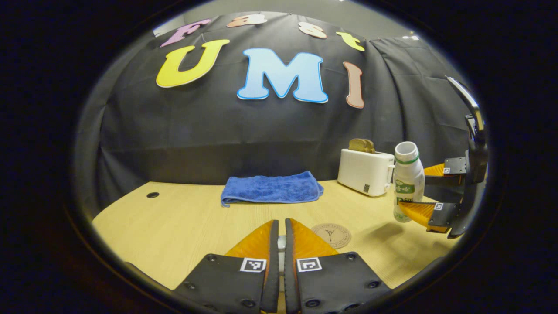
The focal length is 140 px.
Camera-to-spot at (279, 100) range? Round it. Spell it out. fifty-one centimetres
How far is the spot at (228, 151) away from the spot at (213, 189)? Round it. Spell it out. eighteen centimetres
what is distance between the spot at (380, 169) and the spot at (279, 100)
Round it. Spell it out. forty-eight centimetres
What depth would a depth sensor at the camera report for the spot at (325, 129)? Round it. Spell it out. fifty-six centimetres
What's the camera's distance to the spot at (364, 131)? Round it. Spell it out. sixty centimetres
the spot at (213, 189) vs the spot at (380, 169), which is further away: the spot at (213, 189)
